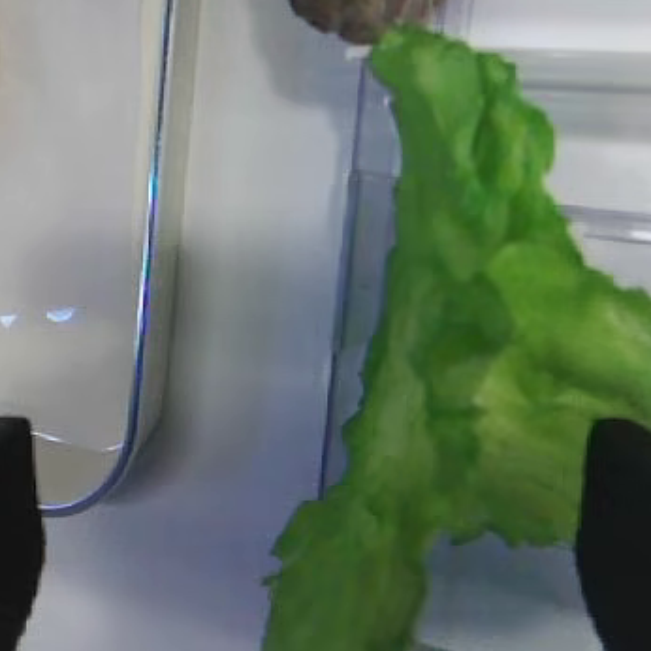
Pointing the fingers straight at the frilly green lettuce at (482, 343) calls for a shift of 2.5cm to the right and 0.9cm up.
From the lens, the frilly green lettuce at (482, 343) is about 13.5cm away.
